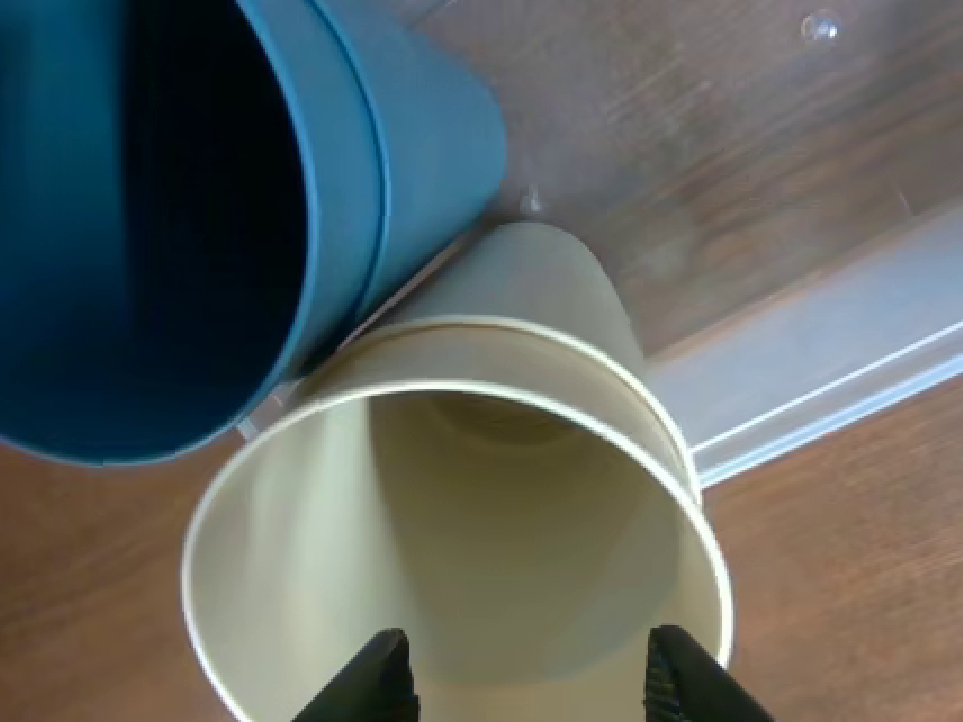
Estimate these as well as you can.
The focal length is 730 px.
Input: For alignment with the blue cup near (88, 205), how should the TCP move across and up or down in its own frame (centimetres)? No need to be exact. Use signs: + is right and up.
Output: (-9, 4)
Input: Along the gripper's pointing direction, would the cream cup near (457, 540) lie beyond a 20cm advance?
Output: no
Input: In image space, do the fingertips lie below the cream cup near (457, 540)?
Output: yes
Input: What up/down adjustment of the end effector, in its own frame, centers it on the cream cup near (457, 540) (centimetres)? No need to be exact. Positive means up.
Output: -5
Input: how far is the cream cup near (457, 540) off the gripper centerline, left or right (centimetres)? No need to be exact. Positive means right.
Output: -2
